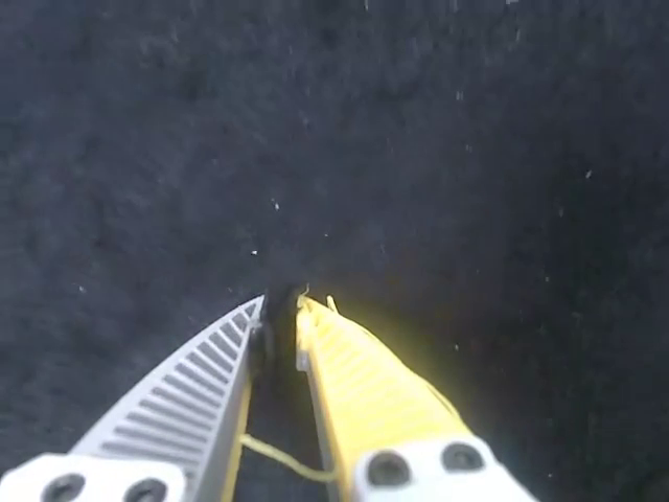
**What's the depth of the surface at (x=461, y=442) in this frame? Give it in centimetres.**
7.5cm

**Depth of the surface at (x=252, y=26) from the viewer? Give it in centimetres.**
12.2cm

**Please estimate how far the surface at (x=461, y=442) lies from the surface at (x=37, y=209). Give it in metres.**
0.114m

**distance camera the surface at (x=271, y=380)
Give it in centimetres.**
12.8cm

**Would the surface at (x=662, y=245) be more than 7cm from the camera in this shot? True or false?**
True

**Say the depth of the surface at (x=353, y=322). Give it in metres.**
0.129m

